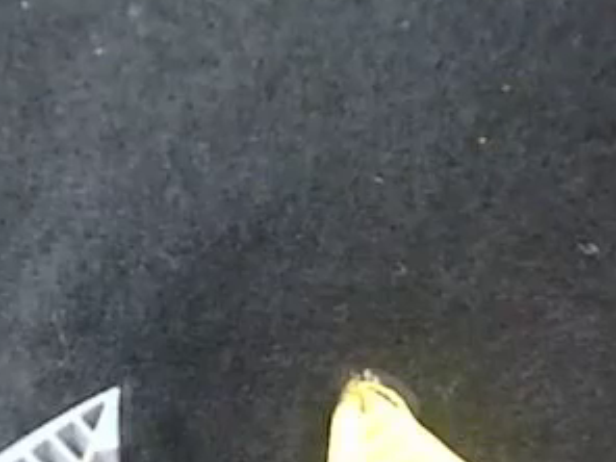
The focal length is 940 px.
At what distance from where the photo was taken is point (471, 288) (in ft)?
0.44

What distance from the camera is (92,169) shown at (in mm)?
134

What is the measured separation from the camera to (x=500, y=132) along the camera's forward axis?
0.437 feet

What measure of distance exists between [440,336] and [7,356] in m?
0.06

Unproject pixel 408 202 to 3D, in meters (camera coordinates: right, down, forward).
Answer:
(0.014, -0.004, 0.134)

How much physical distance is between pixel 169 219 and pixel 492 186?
0.04 meters

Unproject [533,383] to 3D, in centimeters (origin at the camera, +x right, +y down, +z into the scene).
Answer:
(3.1, 2.1, 13.4)

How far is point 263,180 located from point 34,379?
4.6 cm

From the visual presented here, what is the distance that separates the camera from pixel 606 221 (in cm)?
13.4

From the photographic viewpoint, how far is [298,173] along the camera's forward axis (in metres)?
0.13

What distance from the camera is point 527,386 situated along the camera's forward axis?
13.5 centimetres

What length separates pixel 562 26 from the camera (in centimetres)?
13.2

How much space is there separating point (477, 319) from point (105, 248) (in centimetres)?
5.4

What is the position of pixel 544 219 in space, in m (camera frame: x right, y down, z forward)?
(0.032, -0.001, 0.134)

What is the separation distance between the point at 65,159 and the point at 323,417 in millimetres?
53

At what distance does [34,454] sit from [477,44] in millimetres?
80

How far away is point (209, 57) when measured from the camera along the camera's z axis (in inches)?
5.24

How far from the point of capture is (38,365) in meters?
0.14
